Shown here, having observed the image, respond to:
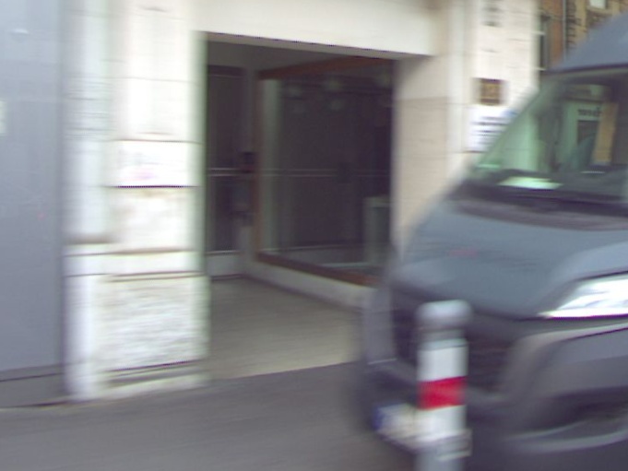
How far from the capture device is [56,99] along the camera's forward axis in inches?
230

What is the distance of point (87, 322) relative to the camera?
605 cm

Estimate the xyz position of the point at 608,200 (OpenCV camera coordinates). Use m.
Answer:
(1.25, -0.14, 3.77)

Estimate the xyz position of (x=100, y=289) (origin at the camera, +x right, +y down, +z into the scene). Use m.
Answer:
(-1.25, 0.31, 6.08)

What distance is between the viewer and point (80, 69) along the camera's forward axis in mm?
6014

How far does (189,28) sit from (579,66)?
2.67 m

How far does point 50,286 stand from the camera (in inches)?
231

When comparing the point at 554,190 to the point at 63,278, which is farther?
the point at 63,278

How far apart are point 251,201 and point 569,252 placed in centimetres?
775

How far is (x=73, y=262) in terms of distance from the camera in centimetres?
603

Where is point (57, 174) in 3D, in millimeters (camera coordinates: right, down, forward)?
(-1440, -359, 5836)

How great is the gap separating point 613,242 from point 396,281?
1214 mm

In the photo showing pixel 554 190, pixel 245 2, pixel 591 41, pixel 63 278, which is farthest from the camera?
pixel 245 2

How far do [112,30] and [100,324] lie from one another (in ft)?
5.74

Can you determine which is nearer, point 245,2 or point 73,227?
point 73,227

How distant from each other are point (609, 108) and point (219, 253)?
647 centimetres

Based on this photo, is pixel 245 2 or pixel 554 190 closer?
pixel 554 190

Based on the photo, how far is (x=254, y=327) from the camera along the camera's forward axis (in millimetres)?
8079

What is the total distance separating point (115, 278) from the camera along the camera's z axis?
6001mm

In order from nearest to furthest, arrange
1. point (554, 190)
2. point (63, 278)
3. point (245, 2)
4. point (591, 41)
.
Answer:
1. point (554, 190)
2. point (591, 41)
3. point (63, 278)
4. point (245, 2)

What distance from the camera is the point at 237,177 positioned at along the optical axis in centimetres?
1108

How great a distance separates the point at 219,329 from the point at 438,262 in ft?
14.0

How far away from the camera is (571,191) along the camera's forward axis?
3.85m
